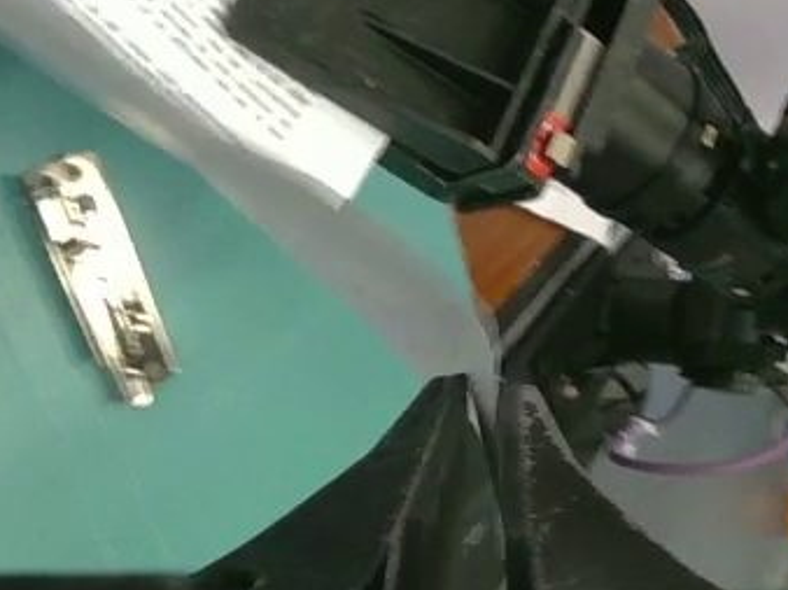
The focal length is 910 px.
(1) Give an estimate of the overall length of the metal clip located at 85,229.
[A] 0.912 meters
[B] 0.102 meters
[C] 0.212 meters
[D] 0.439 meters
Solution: B
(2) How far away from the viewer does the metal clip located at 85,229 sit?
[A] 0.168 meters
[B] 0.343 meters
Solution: B
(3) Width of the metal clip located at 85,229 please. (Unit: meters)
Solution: 0.030 meters.
